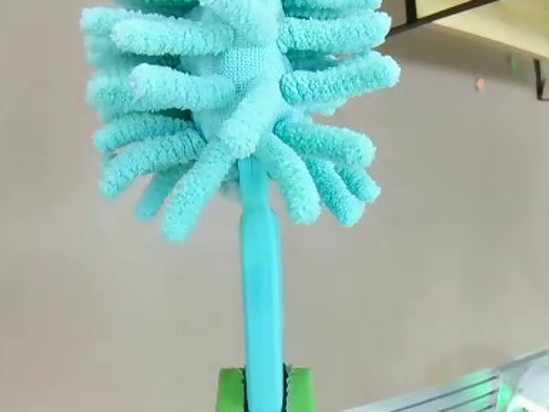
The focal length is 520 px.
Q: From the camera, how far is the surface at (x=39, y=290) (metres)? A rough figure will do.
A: 0.41 metres
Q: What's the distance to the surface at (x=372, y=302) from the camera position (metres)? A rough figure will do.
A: 0.57 metres
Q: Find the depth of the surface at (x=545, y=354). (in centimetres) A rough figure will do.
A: 96 centimetres
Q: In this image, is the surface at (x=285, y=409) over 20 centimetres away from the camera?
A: no
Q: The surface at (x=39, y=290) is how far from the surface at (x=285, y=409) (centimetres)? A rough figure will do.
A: 35 centimetres
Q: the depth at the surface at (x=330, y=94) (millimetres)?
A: 127 millimetres
